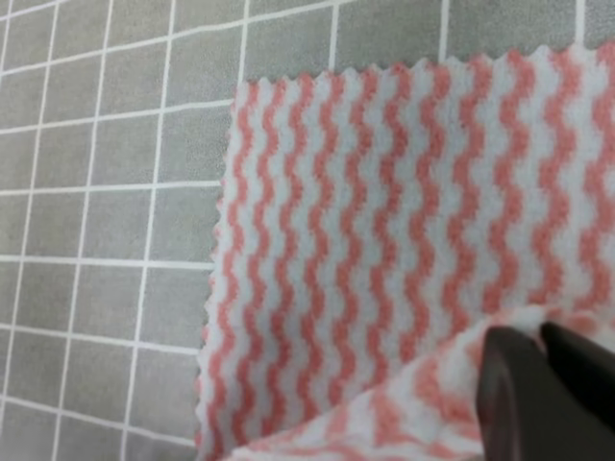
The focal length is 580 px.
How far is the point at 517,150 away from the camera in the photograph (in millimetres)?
200

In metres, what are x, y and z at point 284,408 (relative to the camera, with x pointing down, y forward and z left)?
(0.064, 0.232, 0.005)

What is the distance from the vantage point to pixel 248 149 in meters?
0.26

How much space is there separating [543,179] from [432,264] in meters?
0.05

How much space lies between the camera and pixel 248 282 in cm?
24.6

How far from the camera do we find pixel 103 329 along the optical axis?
0.29m

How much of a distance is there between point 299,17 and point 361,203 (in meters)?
0.09

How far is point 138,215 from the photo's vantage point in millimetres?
290

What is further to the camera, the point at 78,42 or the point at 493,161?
the point at 78,42

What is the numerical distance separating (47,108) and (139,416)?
187 millimetres

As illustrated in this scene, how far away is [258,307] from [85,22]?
20.6cm

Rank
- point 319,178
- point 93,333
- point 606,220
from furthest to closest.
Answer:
point 93,333 > point 319,178 > point 606,220

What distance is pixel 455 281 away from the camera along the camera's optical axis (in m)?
0.20

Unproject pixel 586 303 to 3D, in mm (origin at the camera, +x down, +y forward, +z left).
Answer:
(17, 181, -89)

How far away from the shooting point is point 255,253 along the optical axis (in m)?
0.25

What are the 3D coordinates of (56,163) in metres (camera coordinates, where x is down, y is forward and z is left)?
(-0.047, 0.330, 0.135)

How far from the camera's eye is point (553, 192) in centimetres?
19.2

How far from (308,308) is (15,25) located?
0.28 metres

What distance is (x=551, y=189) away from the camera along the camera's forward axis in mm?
192

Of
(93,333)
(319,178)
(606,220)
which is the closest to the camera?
(606,220)

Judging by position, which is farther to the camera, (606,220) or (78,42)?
(78,42)

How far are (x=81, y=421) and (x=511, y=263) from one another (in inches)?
8.57

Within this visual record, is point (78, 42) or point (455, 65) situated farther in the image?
point (78, 42)
